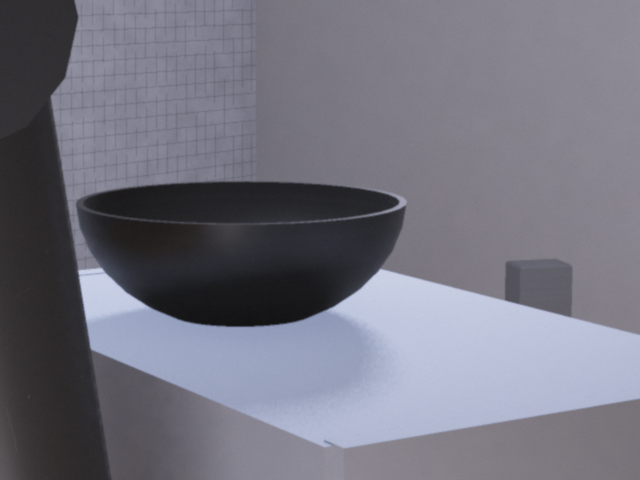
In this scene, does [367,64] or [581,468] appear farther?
[367,64]

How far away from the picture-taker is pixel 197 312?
0.736 meters

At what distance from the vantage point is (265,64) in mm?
4525

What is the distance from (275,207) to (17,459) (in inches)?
13.24

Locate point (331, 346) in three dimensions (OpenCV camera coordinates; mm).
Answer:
(5, 42, 712)

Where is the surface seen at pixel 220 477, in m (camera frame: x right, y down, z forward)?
(-0.034, 0.082, 0.625)

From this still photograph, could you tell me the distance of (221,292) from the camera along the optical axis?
0.719 meters

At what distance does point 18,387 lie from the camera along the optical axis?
0.514m

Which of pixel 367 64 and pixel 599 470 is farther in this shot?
pixel 367 64

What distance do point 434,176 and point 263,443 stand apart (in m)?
3.667

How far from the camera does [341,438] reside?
0.574m

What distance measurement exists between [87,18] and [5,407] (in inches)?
142.73

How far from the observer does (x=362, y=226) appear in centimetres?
72.6

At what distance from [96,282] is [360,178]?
3.540 m

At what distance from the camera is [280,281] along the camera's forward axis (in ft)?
2.355

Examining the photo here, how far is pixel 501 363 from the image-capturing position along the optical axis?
2.241ft

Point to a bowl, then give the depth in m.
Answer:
(241, 255), 0.708 m

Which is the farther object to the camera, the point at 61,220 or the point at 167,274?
the point at 167,274
